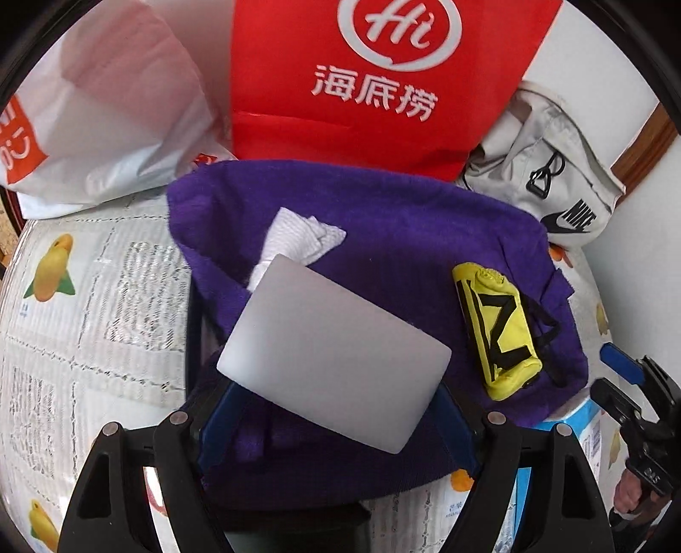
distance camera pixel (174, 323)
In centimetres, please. 14.0 centimetres
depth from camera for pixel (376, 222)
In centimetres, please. 20.5 centimetres
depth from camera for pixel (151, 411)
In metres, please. 0.114 metres
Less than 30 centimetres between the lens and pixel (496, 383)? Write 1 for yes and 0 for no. 1
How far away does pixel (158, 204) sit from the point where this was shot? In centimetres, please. 17.0 centimetres
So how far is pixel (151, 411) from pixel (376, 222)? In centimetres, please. 21.1 centimetres
